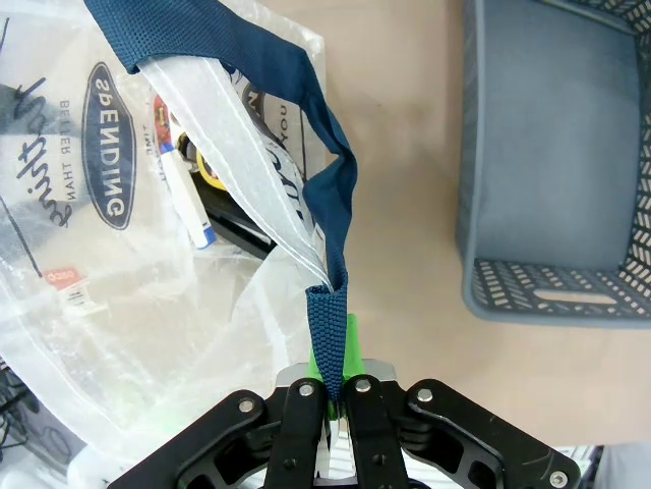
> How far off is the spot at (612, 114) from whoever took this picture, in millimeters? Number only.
282
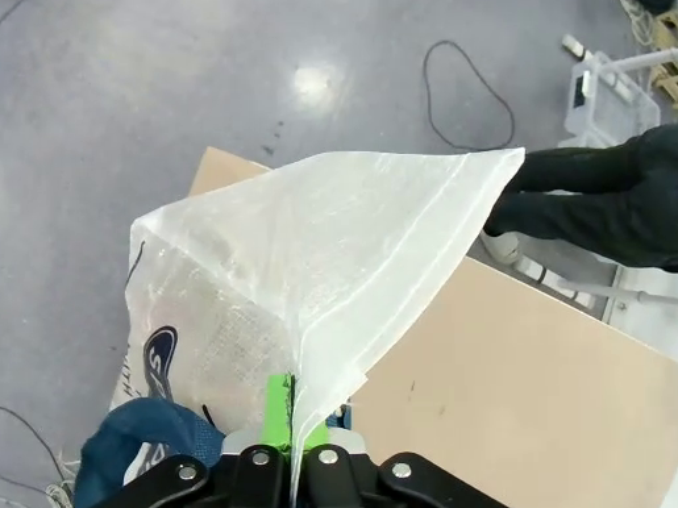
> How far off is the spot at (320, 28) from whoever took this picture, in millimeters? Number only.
1386
